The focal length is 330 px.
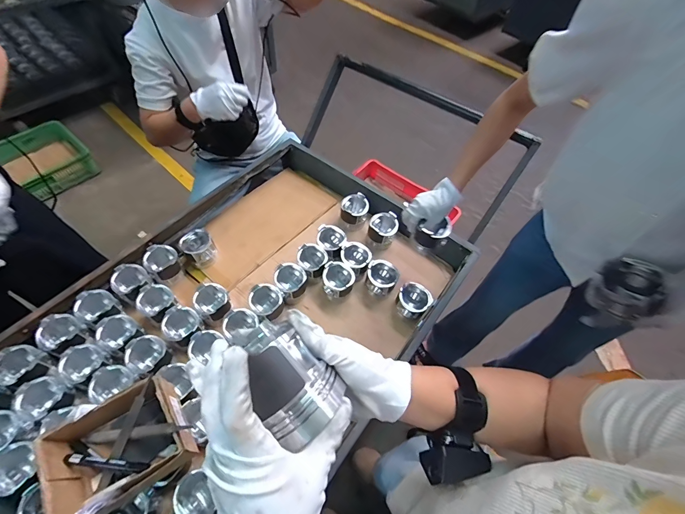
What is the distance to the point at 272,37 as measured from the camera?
241.0cm

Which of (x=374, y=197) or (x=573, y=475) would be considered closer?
(x=573, y=475)

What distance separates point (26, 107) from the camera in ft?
6.598

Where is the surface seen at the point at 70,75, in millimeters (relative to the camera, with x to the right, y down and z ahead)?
(-1724, -1152, 2095)

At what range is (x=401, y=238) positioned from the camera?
3.528 feet

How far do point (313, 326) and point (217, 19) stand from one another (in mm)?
1069

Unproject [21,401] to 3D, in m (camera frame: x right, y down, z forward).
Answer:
(-0.645, 0.290, 0.663)

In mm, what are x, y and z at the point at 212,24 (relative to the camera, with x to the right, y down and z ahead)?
(-377, -673, 958)

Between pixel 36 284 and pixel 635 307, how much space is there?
124.8 cm

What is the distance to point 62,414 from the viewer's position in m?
0.643

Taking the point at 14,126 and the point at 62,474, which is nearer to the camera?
the point at 62,474

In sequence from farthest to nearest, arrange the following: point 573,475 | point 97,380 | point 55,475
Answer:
point 97,380 → point 55,475 → point 573,475

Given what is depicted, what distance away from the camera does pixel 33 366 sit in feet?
2.364

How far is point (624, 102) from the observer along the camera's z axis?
1.465 ft

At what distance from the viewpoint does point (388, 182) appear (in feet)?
6.990

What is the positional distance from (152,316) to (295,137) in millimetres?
924

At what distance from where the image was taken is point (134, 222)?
2021mm

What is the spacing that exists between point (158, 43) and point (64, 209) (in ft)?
4.729

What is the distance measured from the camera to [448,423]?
32.2cm

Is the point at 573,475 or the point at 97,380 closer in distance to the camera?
the point at 573,475

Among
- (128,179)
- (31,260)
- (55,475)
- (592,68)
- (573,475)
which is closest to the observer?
(573,475)

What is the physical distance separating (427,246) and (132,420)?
0.705 m

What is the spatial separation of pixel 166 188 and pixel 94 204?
387mm
